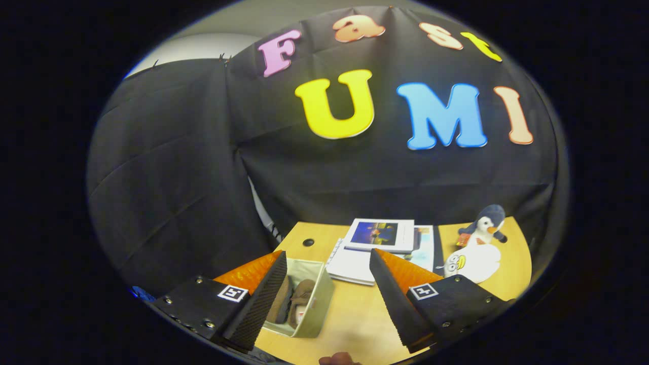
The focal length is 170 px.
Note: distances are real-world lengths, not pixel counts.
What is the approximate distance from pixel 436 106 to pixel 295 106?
588 mm

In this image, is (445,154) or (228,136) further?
(228,136)

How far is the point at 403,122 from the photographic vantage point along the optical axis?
0.531 m

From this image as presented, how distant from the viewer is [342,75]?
0.519m

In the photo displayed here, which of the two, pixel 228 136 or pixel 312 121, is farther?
pixel 228 136

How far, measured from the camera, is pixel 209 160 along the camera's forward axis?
691mm

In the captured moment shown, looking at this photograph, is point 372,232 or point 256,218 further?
point 256,218

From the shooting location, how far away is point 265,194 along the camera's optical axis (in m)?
0.953

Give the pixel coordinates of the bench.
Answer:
(354, 314)

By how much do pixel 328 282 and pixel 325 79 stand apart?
2.741 ft

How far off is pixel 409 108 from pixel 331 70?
36.5 centimetres

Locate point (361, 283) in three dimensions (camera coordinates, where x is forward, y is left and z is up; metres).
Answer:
(0.412, -0.092, -0.319)

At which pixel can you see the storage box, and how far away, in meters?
(317, 304), 0.298 meters

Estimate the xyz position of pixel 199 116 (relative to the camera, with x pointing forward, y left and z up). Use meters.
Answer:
(0.582, 0.684, 0.432)

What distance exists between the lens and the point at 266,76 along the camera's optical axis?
614 mm

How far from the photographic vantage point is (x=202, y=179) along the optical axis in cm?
65.8

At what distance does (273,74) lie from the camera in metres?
0.601

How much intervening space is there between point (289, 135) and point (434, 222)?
32.53 inches

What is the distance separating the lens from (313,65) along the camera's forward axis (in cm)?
53.0
